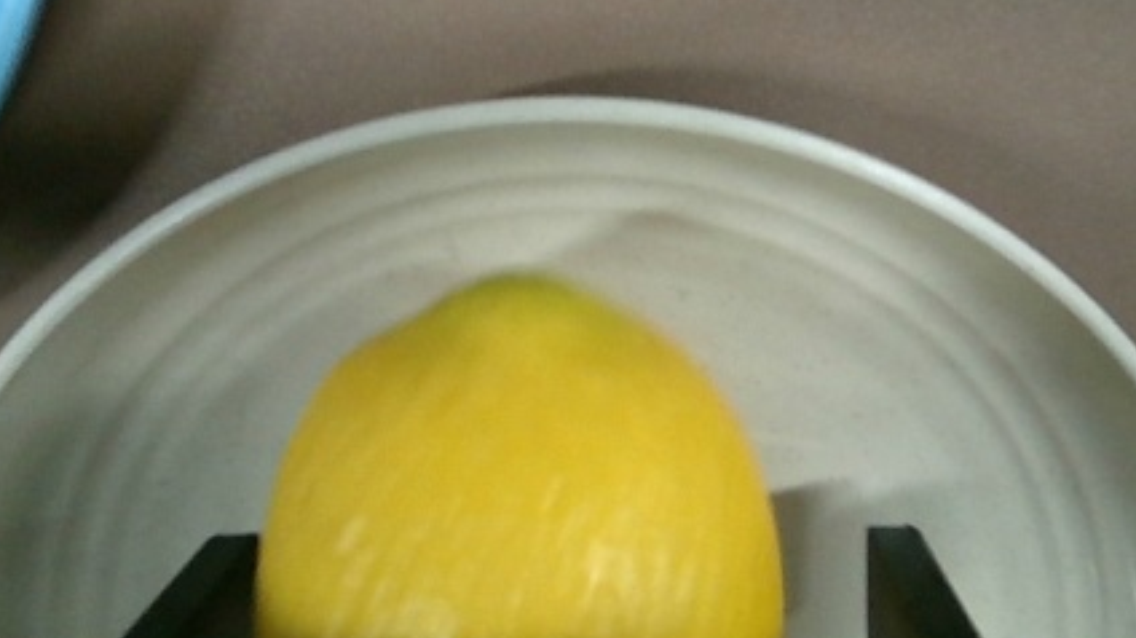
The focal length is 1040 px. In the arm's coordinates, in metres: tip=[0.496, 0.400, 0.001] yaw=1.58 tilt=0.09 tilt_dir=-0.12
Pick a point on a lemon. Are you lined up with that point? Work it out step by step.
Lemon: pixel (521, 556)
Where the gripper would land: (570, 545)
Gap right in the image: about -0.003 m
Gap up in the image: about 0.018 m
Image right, in the arm's axes = (cos(yaw), sin(yaw)) = (cos(1.58), sin(1.58)) = (-0.009, 1.000)
Image up, in the arm's axes = (-sin(yaw), cos(yaw)) = (-1.000, -0.009)
Move = gap right * image right + gap up * image up = -0.003 * (-0.009, 1.000) + 0.018 * (-1.000, -0.009) = (-0.018, -0.003) m
New position = tip + move = (0.496, 0.400) + (-0.018, -0.003) = (0.478, 0.397) m
Distance to move = sqrt((-0.018)^2 + (-0.003)^2) = 0.018 m
Lined up (within 0.02 m)? 0.018 < 0.02, so yes
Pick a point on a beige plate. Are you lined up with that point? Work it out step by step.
Beige plate: pixel (1006, 323)
Where the gripper would land: (570, 545)
Gap right in the image: about 0.070 m
Gap up in the image: about 0.032 m
Image right, in the arm's axes = (cos(yaw), sin(yaw)) = (cos(1.58), sin(1.58)) = (-0.009, 1.000)
Image up, in the arm's axes = (-sin(yaw), cos(yaw)) = (-1.000, -0.009)
Move = gap right * image right + gap up * image up = 0.070 * (-0.009, 1.000) + 0.032 * (-1.000, -0.009) = (-0.033, 0.070) m
New position = tip + move = (0.496, 0.400) + (-0.033, 0.070) = (0.463, 0.470) m
Distance to move = sqrt((-0.033)^2 + 0.070^2) = 0.077 m
Lined up (within 0.02 m)? 0.077 >= 0.02, so no
